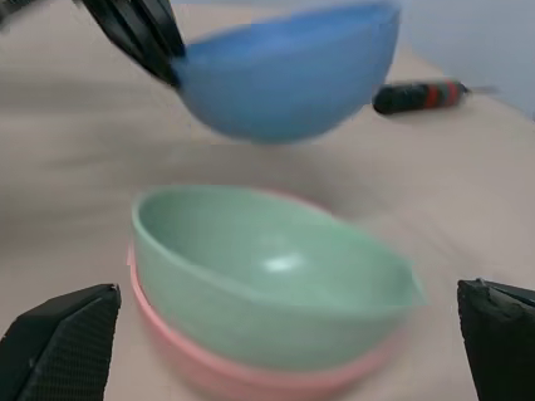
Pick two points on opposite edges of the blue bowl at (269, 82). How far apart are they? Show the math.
Actual size ≈ 12.6 cm
Opposite edges: (184, 102), (394, 55)
Apparent size = √((394 - 184)² + (102 - 55)²) = 215 px
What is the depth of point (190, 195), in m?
0.261
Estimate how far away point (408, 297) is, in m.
0.228
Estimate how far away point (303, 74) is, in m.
0.262
